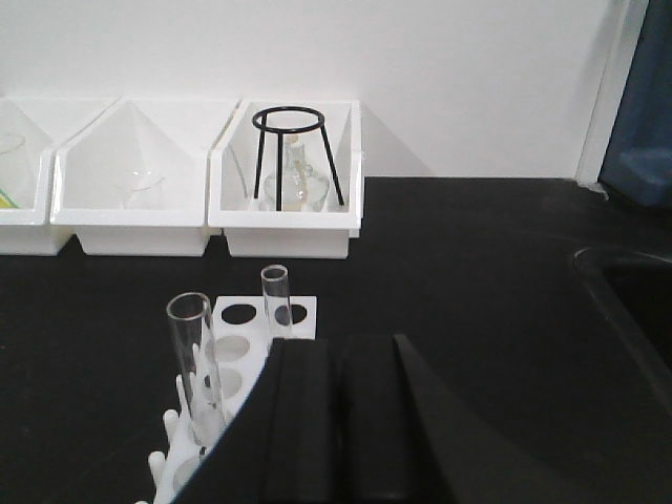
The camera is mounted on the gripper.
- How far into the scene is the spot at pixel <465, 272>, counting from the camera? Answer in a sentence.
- From the viewpoint of this photo, the spot at pixel <465, 272> is 54.5 cm away.
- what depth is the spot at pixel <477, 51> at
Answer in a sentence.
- The estimated depth of the spot at pixel <477, 51> from the camera is 65.4 cm.
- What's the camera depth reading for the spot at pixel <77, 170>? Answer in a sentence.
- Measured from the camera, the spot at pixel <77, 170> is 55.2 cm away.
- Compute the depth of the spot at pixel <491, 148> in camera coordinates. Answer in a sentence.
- The image puts the spot at pixel <491, 148> at a depth of 71.9 cm.
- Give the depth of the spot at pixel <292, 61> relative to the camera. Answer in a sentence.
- The spot at pixel <292, 61> lies at roughly 66.3 cm from the camera.
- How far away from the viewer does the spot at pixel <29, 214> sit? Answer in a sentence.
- The z-distance from the camera to the spot at pixel <29, 214> is 52.3 cm.
